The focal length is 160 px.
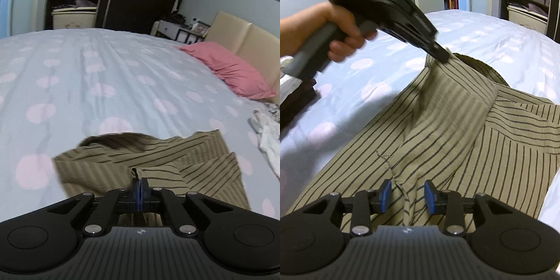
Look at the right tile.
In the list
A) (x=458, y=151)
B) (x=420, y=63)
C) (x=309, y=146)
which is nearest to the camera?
(x=458, y=151)

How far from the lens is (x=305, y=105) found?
1.123ft

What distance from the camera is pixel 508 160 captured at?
0.194m

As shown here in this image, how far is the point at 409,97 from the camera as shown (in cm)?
27.3

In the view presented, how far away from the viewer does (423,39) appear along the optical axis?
0.586 ft

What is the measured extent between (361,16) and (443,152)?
0.661 ft

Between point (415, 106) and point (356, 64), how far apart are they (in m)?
0.317

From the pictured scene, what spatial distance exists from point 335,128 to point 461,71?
10.01 inches

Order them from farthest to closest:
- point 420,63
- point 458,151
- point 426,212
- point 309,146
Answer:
point 420,63 → point 309,146 → point 458,151 → point 426,212

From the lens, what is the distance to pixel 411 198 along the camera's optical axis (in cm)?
16.8

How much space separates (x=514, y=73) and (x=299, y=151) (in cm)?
55.8

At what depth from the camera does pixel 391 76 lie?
37.0cm

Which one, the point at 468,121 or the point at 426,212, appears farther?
the point at 468,121

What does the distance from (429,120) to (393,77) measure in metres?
0.200

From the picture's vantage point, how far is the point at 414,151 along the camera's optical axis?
197 millimetres

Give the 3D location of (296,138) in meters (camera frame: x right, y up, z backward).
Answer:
(-0.272, 0.006, -0.280)

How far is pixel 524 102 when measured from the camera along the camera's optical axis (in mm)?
251

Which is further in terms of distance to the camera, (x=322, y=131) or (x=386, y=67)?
(x=386, y=67)

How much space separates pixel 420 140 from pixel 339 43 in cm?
15.9

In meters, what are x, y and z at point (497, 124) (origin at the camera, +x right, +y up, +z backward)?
(0.119, 0.025, -0.227)

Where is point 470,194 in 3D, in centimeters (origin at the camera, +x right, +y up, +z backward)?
(5.9, -6.2, -17.3)

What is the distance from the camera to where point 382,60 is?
43.1 cm

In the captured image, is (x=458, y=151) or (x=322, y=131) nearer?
(x=458, y=151)
